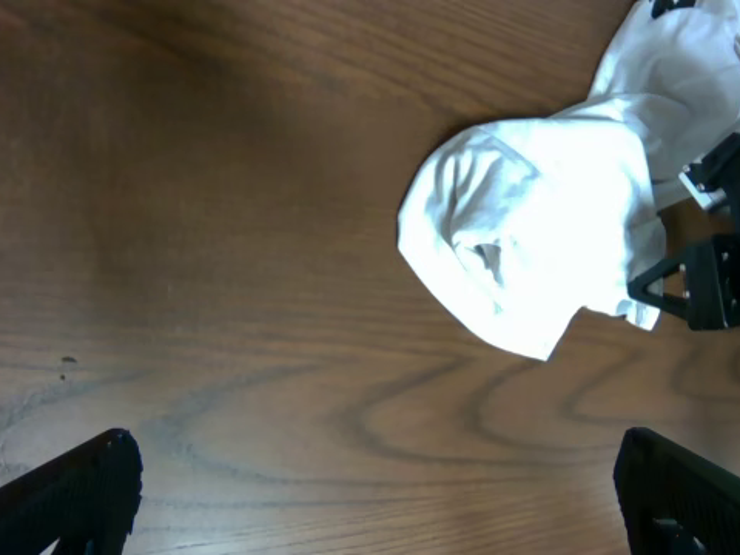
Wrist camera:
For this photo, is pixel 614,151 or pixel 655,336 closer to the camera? Pixel 614,151
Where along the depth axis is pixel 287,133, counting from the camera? About 31.8 cm
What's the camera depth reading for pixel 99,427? About 26.3 cm
